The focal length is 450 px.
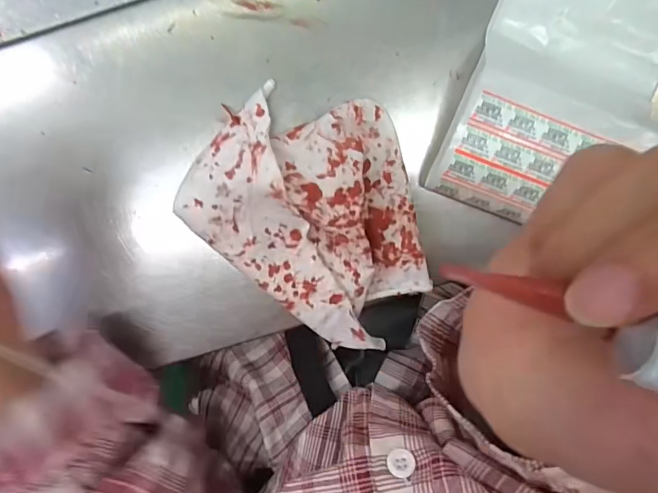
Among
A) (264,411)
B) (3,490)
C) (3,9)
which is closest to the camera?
(3,490)

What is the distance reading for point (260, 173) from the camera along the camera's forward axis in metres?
0.25

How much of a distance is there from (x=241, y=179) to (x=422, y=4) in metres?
0.15

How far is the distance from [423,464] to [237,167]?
6.99 inches

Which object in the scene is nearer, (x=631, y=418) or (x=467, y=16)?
(x=631, y=418)

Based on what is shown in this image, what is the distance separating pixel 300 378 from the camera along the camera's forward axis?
33.8 cm

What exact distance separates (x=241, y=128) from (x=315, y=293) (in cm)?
11.0

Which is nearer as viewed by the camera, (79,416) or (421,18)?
(79,416)

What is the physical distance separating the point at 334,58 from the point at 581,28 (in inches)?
5.73

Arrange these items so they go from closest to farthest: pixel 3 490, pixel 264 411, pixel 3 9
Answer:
pixel 3 490
pixel 3 9
pixel 264 411

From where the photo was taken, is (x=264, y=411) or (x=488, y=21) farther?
(x=264, y=411)

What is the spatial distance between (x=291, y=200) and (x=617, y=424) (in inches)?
7.33

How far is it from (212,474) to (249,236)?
0.20 m

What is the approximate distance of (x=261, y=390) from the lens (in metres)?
0.35

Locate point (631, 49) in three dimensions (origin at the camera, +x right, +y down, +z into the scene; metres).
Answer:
(0.179, -0.117, 0.272)

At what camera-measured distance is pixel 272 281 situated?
10.85 inches

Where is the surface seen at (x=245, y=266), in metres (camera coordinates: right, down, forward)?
(-0.051, 0.012, 0.271)

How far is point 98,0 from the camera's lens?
26.6 centimetres

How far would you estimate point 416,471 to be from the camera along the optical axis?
0.20 metres

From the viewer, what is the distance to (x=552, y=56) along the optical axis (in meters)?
0.27

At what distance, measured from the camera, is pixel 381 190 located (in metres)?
0.28

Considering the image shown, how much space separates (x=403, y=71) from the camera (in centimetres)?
27.5

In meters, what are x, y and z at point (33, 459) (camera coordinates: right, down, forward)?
(-0.148, 0.106, 0.220)
